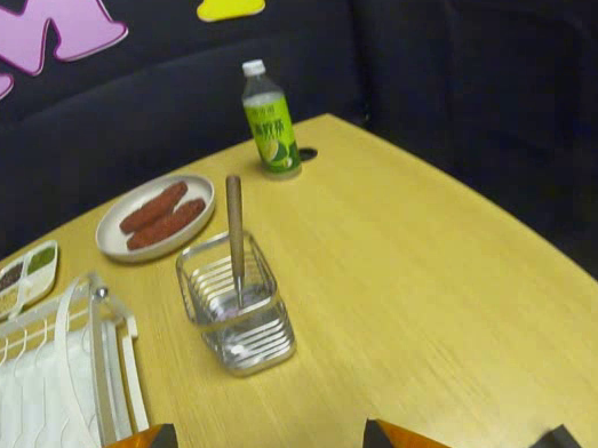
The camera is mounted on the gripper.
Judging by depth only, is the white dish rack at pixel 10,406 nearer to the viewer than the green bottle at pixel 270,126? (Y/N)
Y
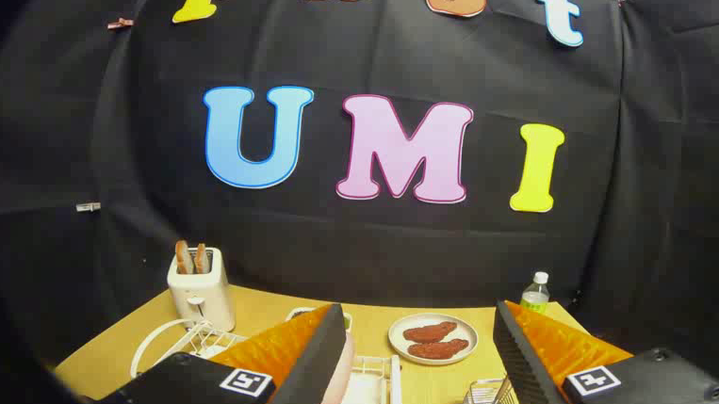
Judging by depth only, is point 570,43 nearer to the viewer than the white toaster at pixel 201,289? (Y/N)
N
